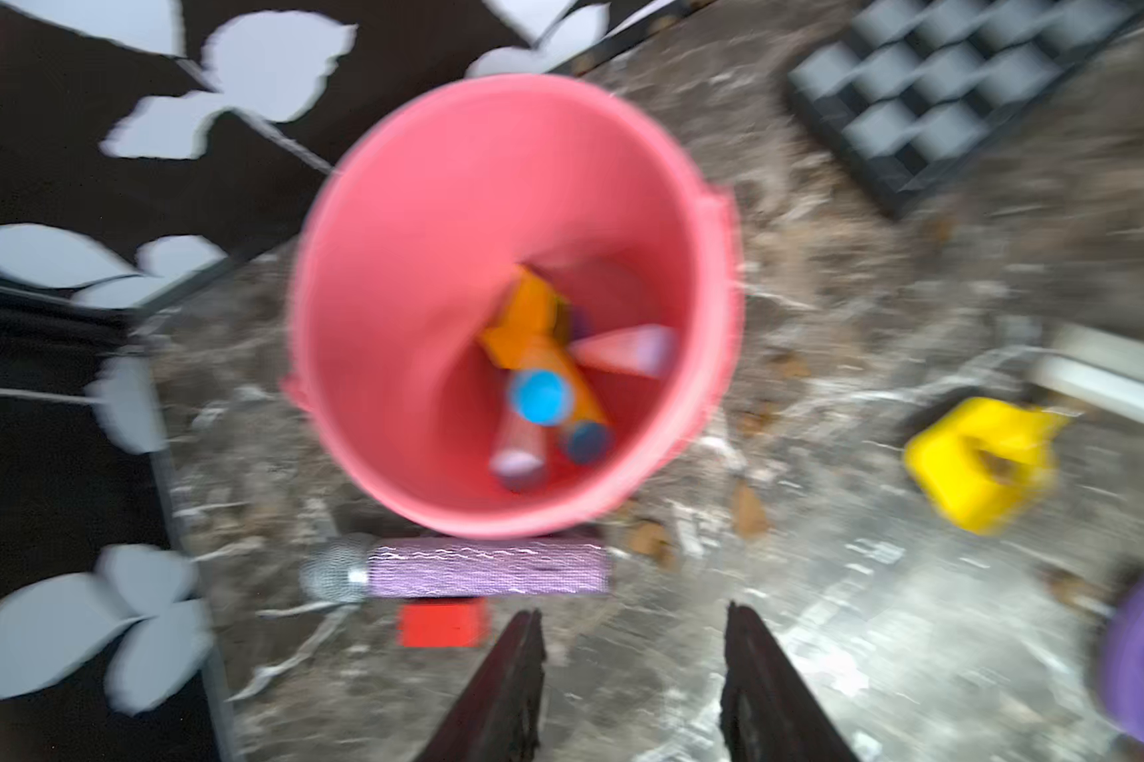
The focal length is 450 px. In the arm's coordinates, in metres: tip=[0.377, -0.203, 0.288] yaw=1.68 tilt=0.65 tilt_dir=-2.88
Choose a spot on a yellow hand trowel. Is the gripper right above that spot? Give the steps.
Yellow hand trowel: at (981, 461)
Where the gripper would land: (665, 501)
Offset right in the image ≈ 0.232 m
Offset up in the image ≈ 0.029 m
Image right, in the arm's axes = (cos(yaw), sin(yaw)) = (cos(1.68), sin(1.68)) = (-0.109, 0.994)
Image up, in the arm's axes = (-sin(yaw), cos(yaw)) = (-0.994, -0.109)
Move = offset right · image right + offset up · image up = 0.232 · (-0.109, 0.994) + 0.029 · (-0.994, -0.109) = (-0.054, 0.227) m
Goal = tip + move = (0.377, -0.203) + (-0.054, 0.227) = (0.323, 0.024) m
Length of the move = √((-0.054)² + 0.227²) = 0.233 m
Lined up (within 0.02 m)? 0.233 ≥ 0.02, so no
